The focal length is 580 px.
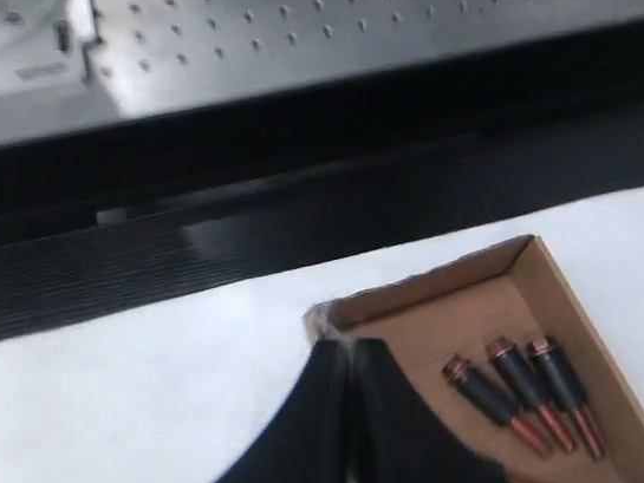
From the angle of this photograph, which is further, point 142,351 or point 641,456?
point 142,351

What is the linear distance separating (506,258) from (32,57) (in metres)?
0.310

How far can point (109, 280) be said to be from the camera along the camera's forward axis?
370 millimetres

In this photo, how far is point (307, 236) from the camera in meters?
0.381

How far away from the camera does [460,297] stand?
1.200 feet

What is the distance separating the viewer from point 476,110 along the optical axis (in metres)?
0.414

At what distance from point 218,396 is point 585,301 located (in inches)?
9.17

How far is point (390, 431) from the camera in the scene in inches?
3.20

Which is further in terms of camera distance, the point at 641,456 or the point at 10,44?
the point at 10,44

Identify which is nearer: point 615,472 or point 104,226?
point 615,472

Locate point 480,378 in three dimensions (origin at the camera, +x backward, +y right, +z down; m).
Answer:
(-0.329, 0.089, 0.077)

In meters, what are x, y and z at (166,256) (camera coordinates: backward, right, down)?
(-0.376, -0.100, 0.010)

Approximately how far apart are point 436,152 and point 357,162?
0.186 ft

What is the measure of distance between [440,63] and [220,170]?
0.166 metres

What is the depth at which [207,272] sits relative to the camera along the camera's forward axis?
1.216 ft

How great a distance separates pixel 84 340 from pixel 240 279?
0.098 meters

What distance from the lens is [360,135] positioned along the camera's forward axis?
0.413m

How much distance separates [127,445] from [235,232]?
140 mm

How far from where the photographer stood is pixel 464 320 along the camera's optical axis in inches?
14.17

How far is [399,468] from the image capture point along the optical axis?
72 millimetres

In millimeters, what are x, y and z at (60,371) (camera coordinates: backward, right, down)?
(-347, -152, 76)
